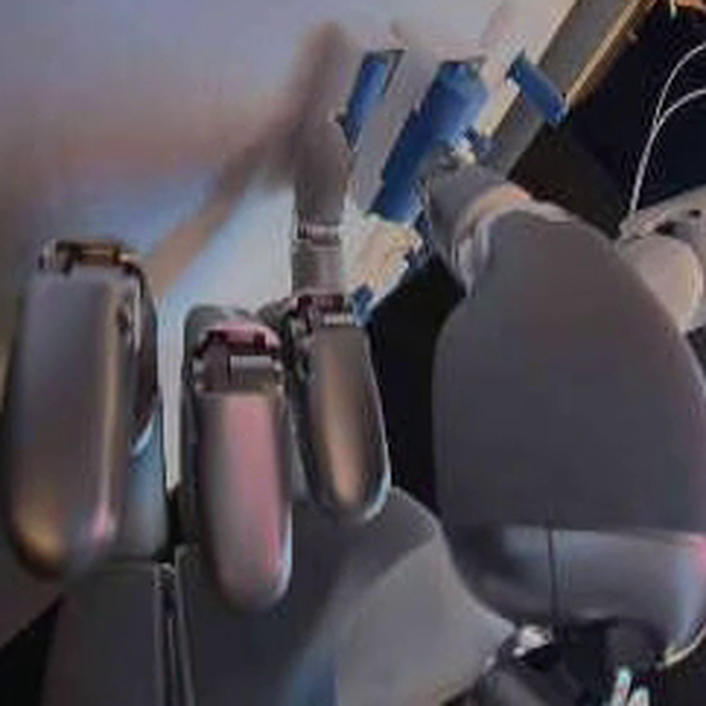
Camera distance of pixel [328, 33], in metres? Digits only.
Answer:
0.095
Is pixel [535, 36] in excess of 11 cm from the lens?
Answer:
yes
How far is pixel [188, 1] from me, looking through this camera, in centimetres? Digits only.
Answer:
6.0
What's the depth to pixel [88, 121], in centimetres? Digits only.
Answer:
6.3
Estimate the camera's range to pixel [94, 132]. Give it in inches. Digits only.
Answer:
2.6
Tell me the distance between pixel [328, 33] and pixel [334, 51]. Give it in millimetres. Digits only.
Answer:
5
